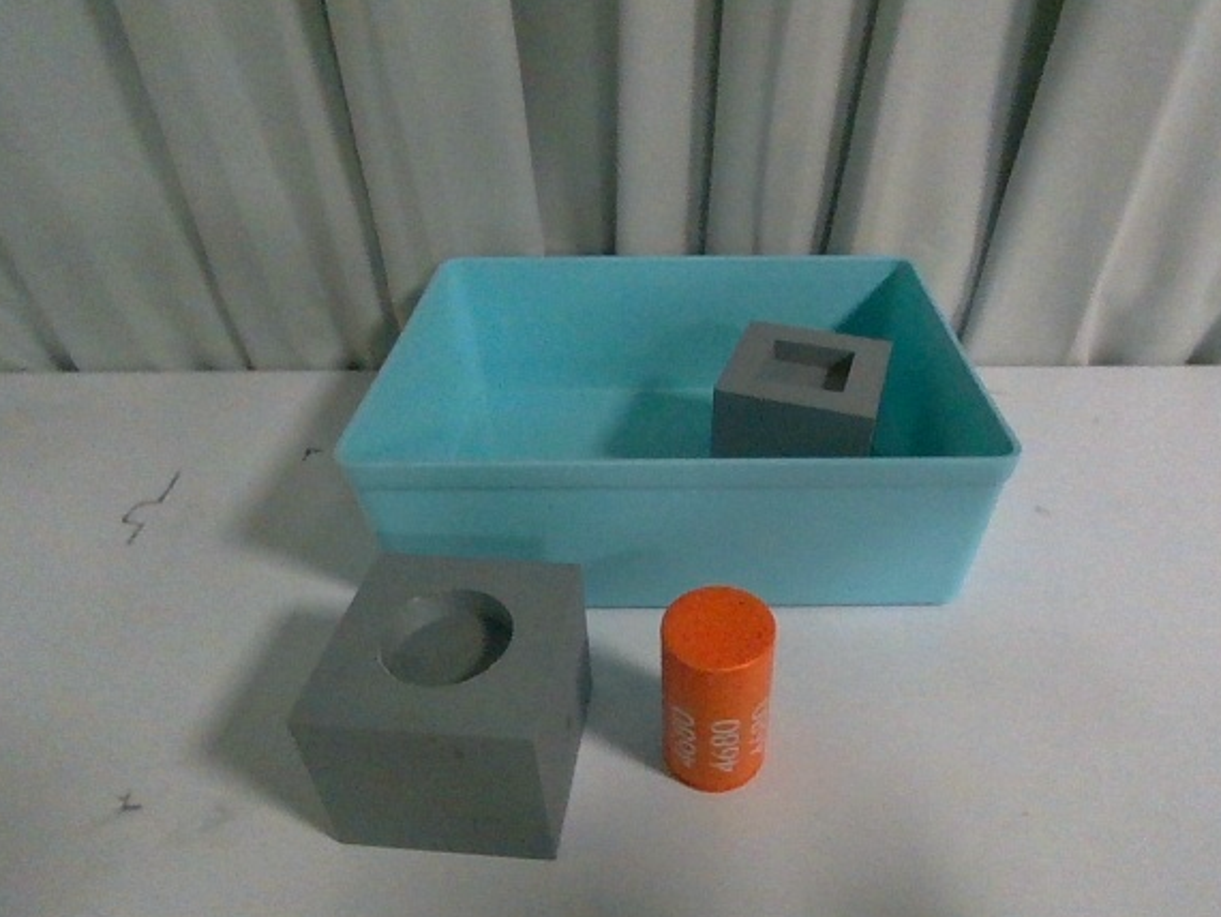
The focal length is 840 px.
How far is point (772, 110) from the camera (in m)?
0.53
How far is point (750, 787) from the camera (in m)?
0.35
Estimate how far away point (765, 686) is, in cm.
34.2
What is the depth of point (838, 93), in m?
0.53
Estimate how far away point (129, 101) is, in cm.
51.6
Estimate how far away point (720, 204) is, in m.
0.57
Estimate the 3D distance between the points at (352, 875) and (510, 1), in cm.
46.0
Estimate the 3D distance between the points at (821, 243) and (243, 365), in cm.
44.8
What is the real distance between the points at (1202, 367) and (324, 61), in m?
0.69
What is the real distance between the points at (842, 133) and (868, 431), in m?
0.21
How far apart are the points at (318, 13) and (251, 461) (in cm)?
32.4
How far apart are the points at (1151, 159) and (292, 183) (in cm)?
56.2
